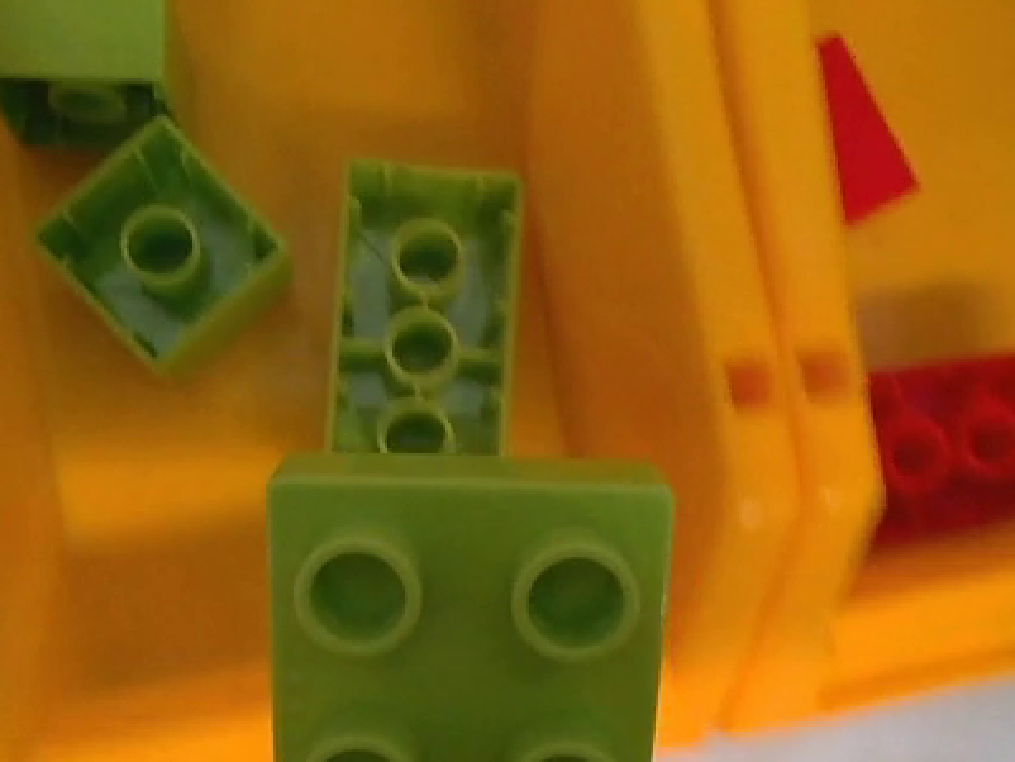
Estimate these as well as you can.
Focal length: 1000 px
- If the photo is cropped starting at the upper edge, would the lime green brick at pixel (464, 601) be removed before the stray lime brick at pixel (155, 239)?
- no
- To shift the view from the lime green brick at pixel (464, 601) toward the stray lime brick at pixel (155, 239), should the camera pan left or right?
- left
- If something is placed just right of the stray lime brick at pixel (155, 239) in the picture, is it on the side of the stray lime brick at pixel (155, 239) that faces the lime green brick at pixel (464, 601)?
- yes
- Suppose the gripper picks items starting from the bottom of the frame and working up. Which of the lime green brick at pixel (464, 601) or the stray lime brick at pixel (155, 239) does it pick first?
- the lime green brick
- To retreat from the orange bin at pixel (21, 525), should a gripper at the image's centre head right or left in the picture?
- right
